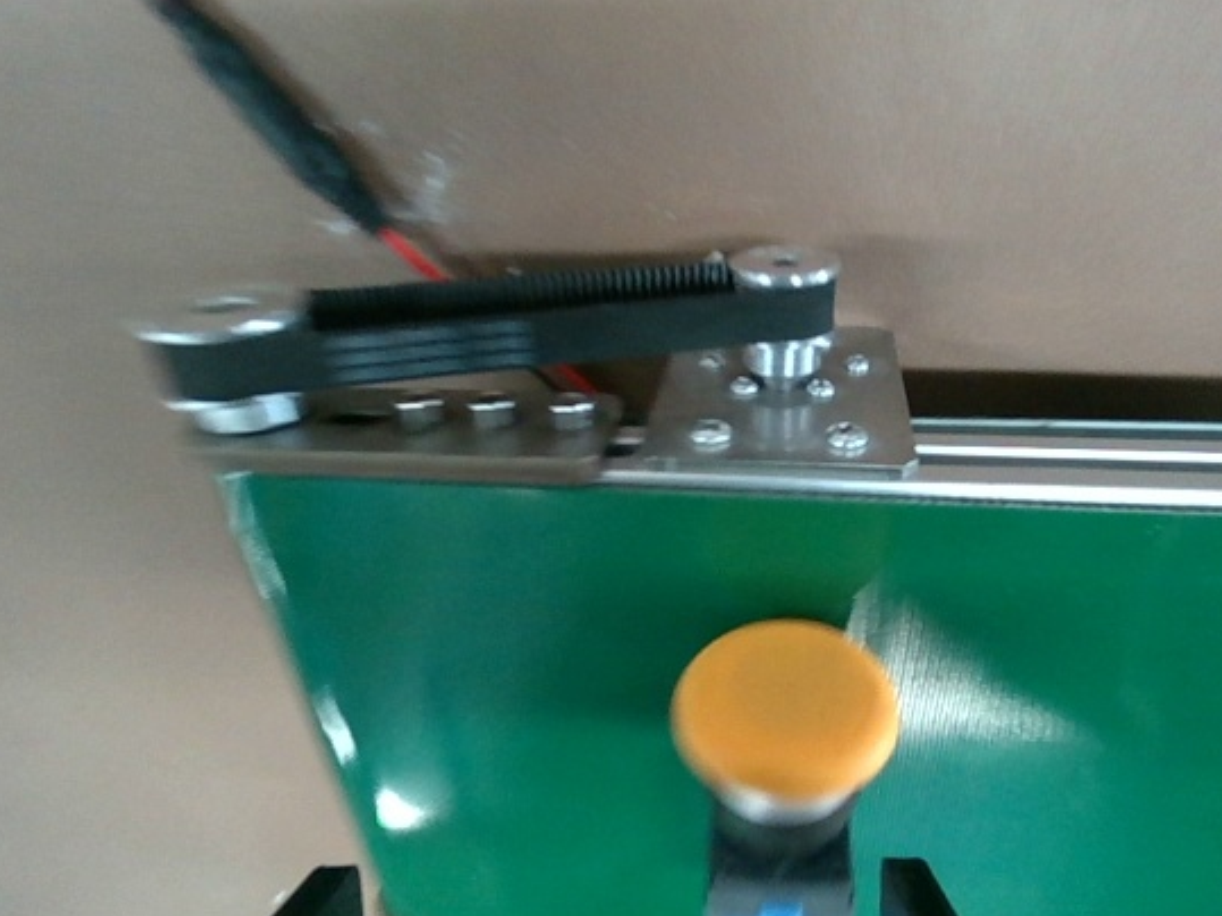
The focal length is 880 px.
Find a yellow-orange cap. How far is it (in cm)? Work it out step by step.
Position in the image: (783, 715)
Edges: (672, 714), (898, 714)
Size in the image = 898 - 672 = 226 px
Real size ~ 4.1 cm
Depth = focal length * real size / size in the image = 880 * 4.1 / 226 = 16.0 cm
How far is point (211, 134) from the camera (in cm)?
19.5
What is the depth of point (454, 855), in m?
0.226
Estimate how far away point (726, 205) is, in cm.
19.2
